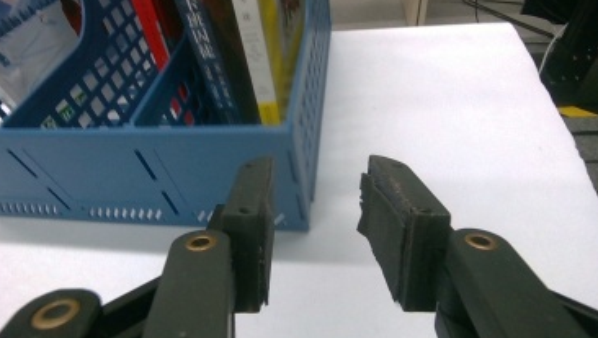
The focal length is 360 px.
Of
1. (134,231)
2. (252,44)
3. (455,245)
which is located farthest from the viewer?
(134,231)

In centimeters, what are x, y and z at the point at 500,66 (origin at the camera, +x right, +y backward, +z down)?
(17.9, -31.6, -9.1)

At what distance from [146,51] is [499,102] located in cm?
31.2

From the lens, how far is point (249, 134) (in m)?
0.166

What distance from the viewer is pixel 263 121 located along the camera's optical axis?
255 mm

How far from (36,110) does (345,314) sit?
221mm

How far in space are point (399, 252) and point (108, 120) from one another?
0.273 m

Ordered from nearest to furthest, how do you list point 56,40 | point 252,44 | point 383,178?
1. point 383,178
2. point 252,44
3. point 56,40

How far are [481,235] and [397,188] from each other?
0.064ft

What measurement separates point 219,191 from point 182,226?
56 millimetres

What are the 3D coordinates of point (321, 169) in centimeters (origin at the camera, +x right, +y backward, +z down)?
(1.6, -26.2, 0.0)

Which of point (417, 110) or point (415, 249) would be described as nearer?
point (415, 249)

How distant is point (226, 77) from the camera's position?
8.93 inches

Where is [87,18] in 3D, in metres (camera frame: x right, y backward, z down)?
(-0.156, -0.253, -0.111)

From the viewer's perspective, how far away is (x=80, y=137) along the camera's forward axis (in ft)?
0.597

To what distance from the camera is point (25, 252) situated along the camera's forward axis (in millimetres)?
242

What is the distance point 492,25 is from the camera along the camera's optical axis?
362 mm

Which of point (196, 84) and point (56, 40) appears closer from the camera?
point (196, 84)

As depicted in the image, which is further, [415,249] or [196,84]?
[196,84]

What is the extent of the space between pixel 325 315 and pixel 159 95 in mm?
155

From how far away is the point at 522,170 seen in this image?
0.242m

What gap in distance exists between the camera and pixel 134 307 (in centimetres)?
6.1

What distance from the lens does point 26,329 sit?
49 millimetres
